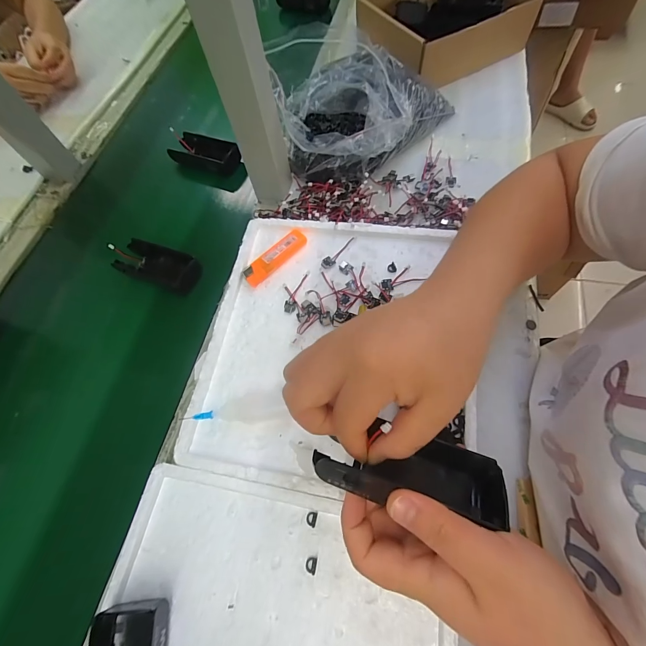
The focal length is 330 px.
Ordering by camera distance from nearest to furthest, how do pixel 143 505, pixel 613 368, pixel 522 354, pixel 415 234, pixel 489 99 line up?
1. pixel 613 368
2. pixel 143 505
3. pixel 522 354
4. pixel 415 234
5. pixel 489 99

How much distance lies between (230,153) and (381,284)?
0.297 metres

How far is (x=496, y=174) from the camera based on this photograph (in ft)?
1.357

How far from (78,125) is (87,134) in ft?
0.071

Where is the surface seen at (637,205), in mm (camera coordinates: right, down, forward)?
(203, -76, 212)

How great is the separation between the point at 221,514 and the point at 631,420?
0.947 ft

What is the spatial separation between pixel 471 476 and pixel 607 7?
4.586 feet

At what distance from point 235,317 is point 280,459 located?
0.149 meters

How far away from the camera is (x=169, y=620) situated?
24.5 cm

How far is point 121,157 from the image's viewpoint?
1.596 ft

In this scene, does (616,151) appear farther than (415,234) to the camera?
No

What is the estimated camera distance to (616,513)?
0.170 meters

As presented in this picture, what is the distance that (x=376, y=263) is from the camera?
35.6 centimetres

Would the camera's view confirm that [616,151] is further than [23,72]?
No

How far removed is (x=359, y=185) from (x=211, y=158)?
22.0 centimetres

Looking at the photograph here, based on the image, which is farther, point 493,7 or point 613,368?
point 493,7

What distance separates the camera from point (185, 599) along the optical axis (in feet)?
0.827

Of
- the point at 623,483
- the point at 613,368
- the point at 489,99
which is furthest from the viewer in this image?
the point at 489,99

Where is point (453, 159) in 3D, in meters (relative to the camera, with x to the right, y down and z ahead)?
(0.171, -0.215, 0.431)

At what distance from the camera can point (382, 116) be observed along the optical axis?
382 millimetres

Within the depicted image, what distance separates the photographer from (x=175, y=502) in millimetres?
279

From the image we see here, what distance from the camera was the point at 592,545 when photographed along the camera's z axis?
190 mm

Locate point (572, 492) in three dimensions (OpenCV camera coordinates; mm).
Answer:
(152, 103, 200)
